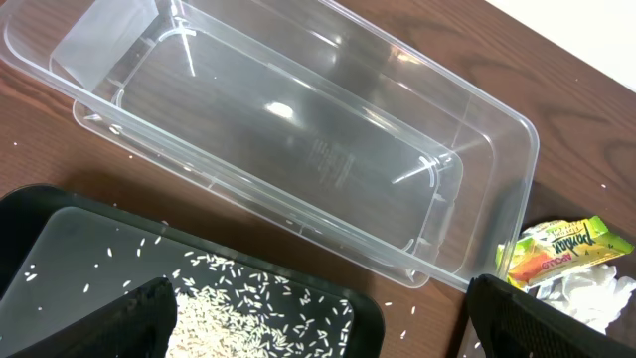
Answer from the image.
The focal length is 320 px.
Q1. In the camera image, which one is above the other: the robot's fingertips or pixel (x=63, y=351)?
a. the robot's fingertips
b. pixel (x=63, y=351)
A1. a

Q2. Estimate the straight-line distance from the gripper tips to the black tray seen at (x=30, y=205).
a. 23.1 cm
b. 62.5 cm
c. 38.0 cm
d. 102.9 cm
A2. a

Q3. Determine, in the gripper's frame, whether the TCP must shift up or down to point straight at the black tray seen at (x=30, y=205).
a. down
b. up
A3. a

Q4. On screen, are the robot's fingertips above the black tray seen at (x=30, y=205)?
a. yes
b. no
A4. b

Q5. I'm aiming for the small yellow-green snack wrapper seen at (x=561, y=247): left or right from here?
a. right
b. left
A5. a

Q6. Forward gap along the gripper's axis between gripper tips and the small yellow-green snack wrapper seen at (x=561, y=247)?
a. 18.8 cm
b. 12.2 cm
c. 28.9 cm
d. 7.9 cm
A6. a

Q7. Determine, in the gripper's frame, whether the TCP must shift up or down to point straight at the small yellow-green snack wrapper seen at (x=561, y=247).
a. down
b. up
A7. a

